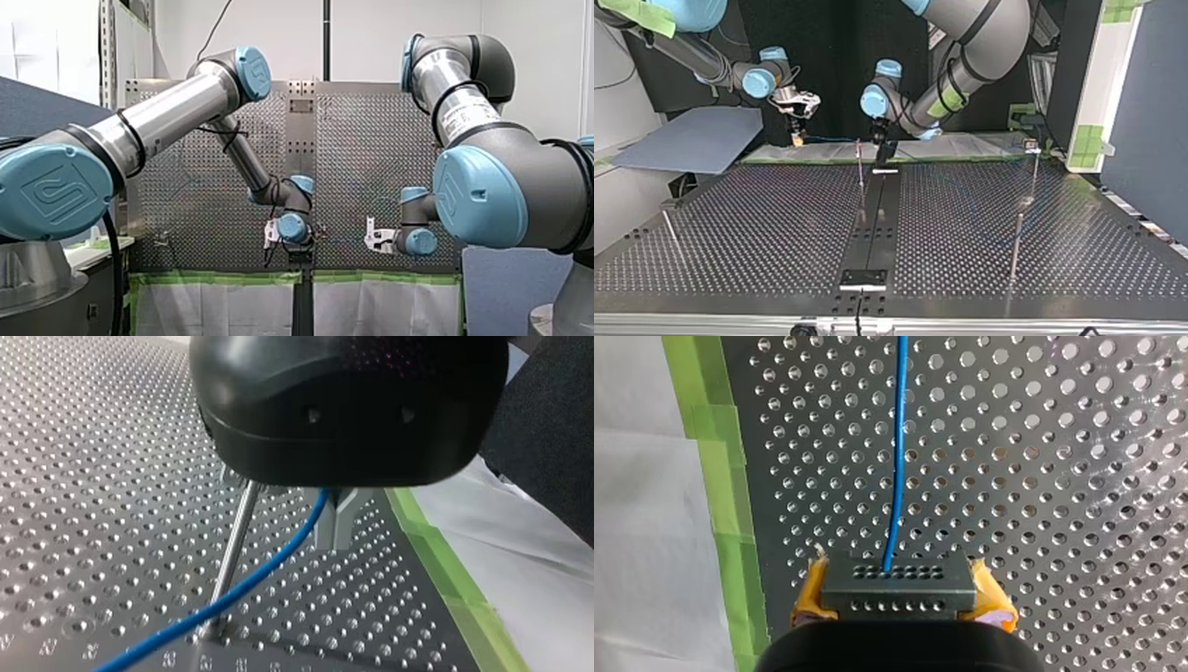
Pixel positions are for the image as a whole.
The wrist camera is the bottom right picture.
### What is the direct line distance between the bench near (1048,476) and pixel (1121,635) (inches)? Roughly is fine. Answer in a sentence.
My estimate is 5 inches.

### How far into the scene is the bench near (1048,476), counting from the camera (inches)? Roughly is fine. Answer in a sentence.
It's roughly 11 inches from the lens.

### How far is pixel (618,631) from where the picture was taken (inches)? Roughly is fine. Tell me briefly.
Depth: 19 inches.

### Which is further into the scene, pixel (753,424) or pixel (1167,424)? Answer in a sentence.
Pixel (753,424) is farther.

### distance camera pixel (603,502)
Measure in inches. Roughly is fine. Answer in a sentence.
I'd estimate 16 inches.

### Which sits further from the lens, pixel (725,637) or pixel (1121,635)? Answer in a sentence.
The farther one is pixel (725,637).

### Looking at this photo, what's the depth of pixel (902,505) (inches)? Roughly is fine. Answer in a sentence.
I'd say 12 inches.

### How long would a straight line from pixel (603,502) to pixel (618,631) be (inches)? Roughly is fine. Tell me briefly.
About 7 inches apart.

